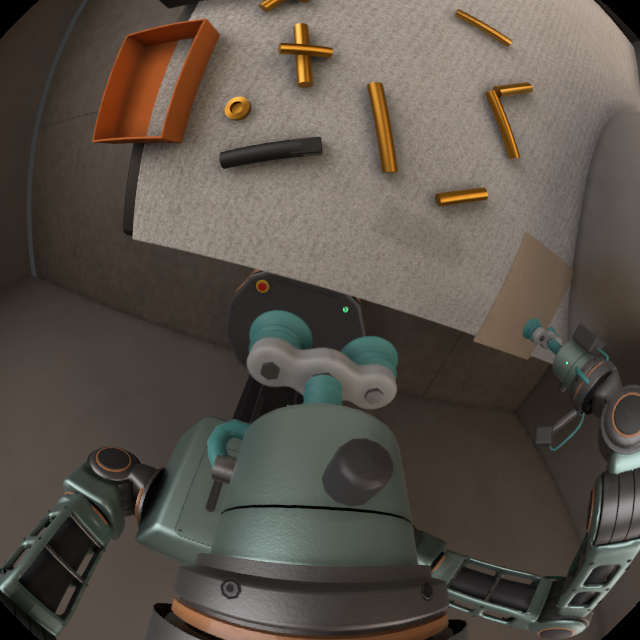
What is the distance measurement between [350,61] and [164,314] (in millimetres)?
1416

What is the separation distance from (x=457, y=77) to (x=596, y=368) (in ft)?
1.365

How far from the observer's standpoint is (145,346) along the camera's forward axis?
3.681ft

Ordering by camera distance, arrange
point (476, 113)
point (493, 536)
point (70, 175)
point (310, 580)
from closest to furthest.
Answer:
point (310, 580)
point (476, 113)
point (493, 536)
point (70, 175)

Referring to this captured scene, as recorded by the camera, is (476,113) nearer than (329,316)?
Yes

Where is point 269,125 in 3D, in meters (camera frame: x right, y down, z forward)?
(-0.068, -0.263, 0.273)

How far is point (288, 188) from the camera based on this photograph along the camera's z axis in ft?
1.037

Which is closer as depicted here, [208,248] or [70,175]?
[208,248]

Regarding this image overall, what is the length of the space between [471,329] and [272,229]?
372mm

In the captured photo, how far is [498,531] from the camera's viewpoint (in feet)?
2.187

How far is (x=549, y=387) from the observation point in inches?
49.70

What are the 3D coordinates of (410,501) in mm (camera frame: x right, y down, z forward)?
(364, 729, 807)

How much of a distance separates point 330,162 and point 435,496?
1.206 metres

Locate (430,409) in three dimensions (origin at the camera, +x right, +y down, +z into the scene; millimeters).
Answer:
(652, 528, 1356)

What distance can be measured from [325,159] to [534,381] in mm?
2022

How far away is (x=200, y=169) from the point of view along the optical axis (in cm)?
30.2

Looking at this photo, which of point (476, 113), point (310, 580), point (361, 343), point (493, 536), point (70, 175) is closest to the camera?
point (310, 580)

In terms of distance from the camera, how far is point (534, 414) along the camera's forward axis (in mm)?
1322

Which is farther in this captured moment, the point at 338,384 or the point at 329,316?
the point at 329,316

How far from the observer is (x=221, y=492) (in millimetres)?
304

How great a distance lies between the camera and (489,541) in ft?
2.054

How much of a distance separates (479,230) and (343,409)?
0.386 m

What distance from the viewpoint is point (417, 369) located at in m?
1.345
